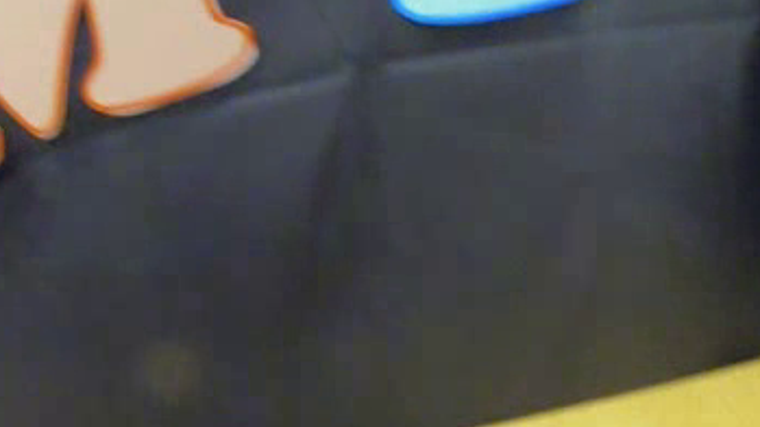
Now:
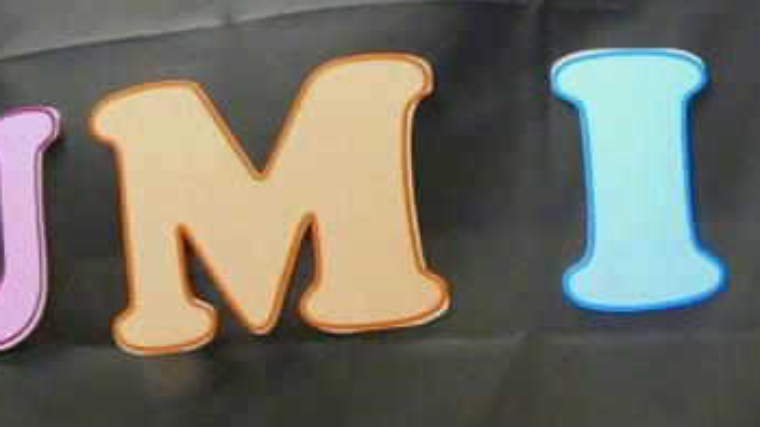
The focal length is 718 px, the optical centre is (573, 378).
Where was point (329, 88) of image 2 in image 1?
out of view
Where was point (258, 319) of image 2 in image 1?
[42, 121]
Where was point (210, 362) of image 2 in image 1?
[8, 188]
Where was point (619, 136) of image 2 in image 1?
out of view
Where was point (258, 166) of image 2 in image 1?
out of view
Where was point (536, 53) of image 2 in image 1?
out of view
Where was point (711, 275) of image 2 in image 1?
out of view
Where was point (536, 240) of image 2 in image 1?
out of view
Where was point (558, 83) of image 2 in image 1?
out of view
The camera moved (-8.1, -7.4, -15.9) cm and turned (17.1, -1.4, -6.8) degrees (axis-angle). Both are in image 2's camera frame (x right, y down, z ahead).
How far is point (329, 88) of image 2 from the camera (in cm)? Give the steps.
Same point in image 1: out of view, so can't triangulate
Estimated depth ~ 63.2 cm
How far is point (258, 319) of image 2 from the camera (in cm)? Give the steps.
Same point in image 1: (42, 121)
Lens distortion: too large to triangulate
Estimated depth ~ 65.9 cm
